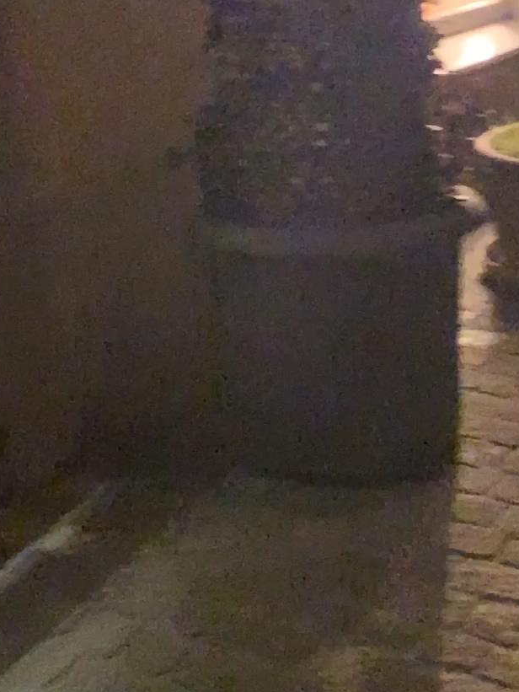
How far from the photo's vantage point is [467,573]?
2343mm

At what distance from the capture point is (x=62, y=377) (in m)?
2.78

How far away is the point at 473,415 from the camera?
2886 mm

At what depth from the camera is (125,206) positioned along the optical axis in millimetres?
2871

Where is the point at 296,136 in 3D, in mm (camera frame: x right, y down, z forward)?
(67, -384, 2519)

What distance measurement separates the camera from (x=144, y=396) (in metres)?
2.96

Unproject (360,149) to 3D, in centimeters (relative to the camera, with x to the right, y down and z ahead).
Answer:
(18, -36, 250)

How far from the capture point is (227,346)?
268 cm

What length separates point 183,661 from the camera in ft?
7.04

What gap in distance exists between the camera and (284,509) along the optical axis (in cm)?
257

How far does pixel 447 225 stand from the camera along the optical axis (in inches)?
104
